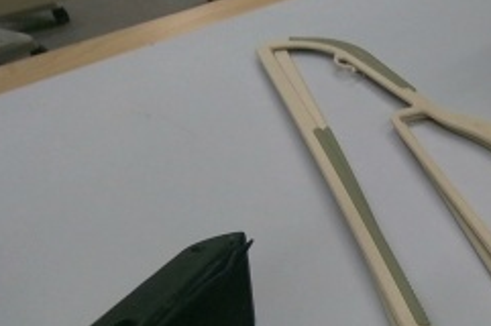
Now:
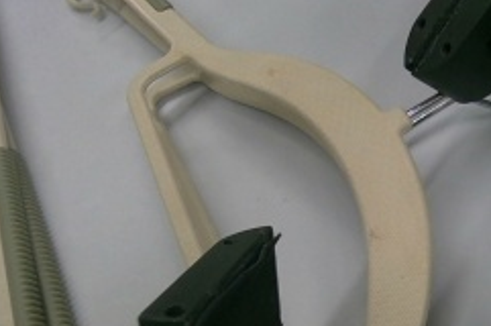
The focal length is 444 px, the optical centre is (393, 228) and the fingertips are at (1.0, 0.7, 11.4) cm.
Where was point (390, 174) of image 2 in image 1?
out of view
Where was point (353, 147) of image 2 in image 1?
out of view
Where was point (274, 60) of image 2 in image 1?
[476, 119]
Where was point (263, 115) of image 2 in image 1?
[469, 140]
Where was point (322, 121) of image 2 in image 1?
out of view
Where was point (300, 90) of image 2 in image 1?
out of view
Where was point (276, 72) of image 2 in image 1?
[479, 125]
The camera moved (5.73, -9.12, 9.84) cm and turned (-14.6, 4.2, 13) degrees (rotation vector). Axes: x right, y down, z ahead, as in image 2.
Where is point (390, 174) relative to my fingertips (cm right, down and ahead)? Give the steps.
Match in image 1: out of view, so can't triangulate
Estimated depth ~ 13.8 cm
Right of the camera = (x - centre x) * depth / focal length = (390 - 393) * 13.8 / 444 = -0.1 cm
Down from the camera = (y - centre y) * depth / focal length = (174 - 228) * 13.8 / 444 = -1.7 cm
Offset = (right, down, depth) - fingertips = (-0.1, -1.7, 13.8) - (1.0, 0.7, 11.4) = (-1.1, -2.4, 2.4) cm
Between the fingers? no
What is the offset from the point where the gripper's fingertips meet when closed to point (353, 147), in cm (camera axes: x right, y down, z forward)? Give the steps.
Match in image 1: out of view, so can't triangulate
Estimated depth ~ 14.3 cm
Right of the camera = (x - centre x) * depth / focal length = (353 - 393) * 14.3 / 444 = -1.3 cm
Down from the camera = (y - centre y) * depth / focal length = (147 - 228) * 14.3 / 444 = -2.6 cm
Offset = (right, down, depth) - fingertips = (-1.3, -2.6, 14.3) - (1.0, 0.7, 11.4) = (-2.3, -3.3, 2.9) cm
Between the fingers? no
